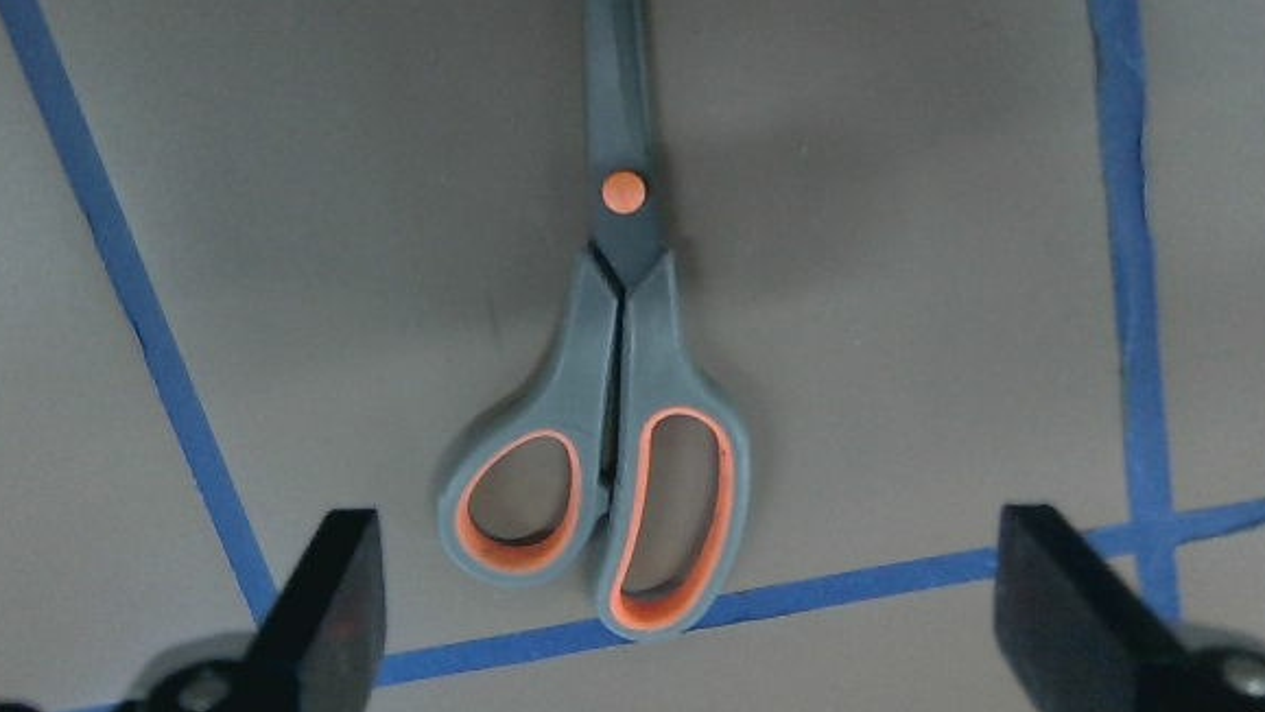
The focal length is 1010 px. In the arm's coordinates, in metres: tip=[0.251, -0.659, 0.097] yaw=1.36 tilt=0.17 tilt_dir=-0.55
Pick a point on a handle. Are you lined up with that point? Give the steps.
Handle: at (665, 387)
Going straight down, the gripper lands at: (676, 374)
Offset right in the image ≈ -0.002 m
Offset up in the image ≈ -0.004 m
Image right, in the arm's axes = (cos(yaw), sin(yaw)) = (cos(1.36), sin(1.36)) = (0.209, 0.978)
Image up, in the arm's axes = (-sin(yaw), cos(yaw)) = (-0.978, 0.209)
Move = offset right × image right + offset up × image up = -0.002 × (0.209, 0.978) + (-0.004) × (-0.978, 0.209) = (0.003, -0.003) m
Goal = tip + move = (0.251, -0.659) + (0.003, -0.003) = (0.254, -0.662) m
Length of the move = √(0.003² + (-0.003)²) = 0.004 m
Lined up (within 0.02 m)? 0.004 < 0.02, so yes
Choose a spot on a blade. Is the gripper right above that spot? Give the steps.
Blade: at (615, 16)
Going straight down, the gripper lands at: (676, 374)
Offset right in the image ≈ -0.015 m
Offset up in the image ≈ 0.087 m
Image right, in the arm's axes = (cos(yaw), sin(yaw)) = (cos(1.36), sin(1.36)) = (0.209, 0.978)
Image up, in the arm's axes = (-sin(yaw), cos(yaw)) = (-0.978, 0.209)
Move = offset right × image right + offset up × image up = -0.015 × (0.209, 0.978) + 0.087 × (-0.978, 0.209) = (-0.088, 0.004) m
Goal = tip + move = (0.251, -0.659) + (-0.088, 0.004) = (0.163, -0.655) m
Length of the move = √((-0.088)² + 0.004²) = 0.088 m
Lined up (within 0.02 m)? 0.088 ≥ 0.02, so no
